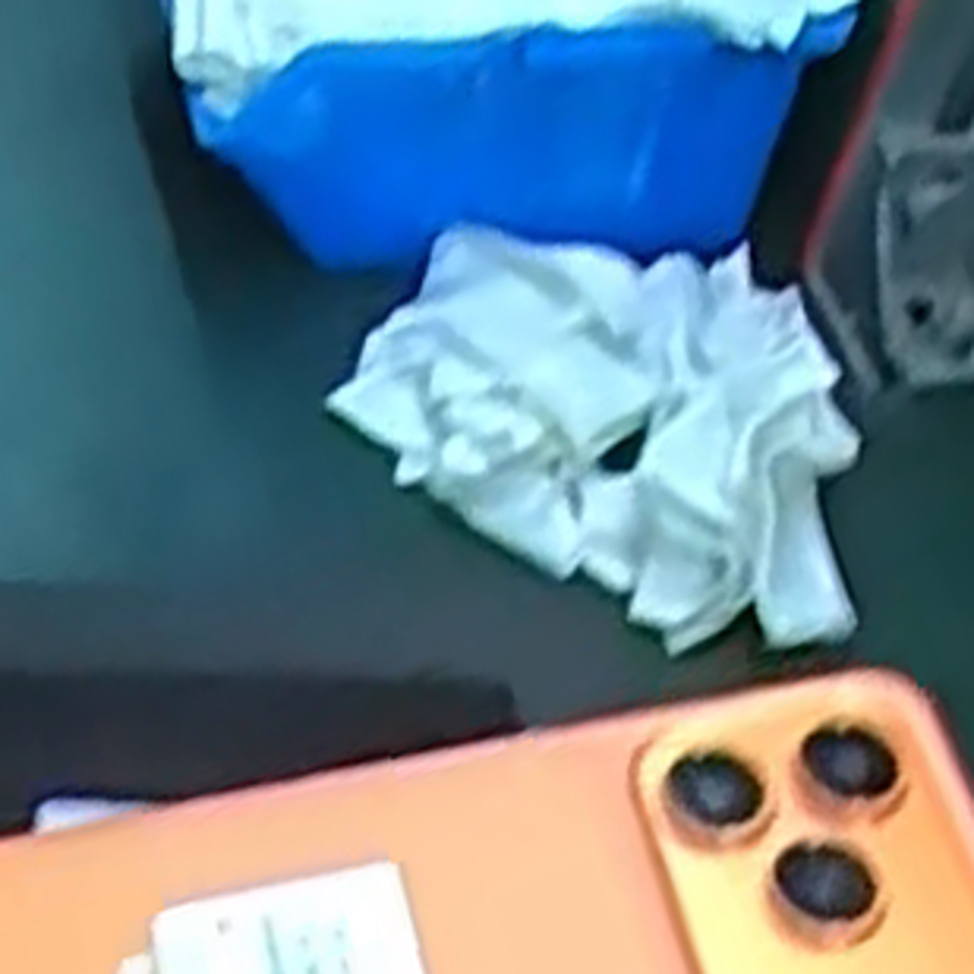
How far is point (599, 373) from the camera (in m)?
0.44
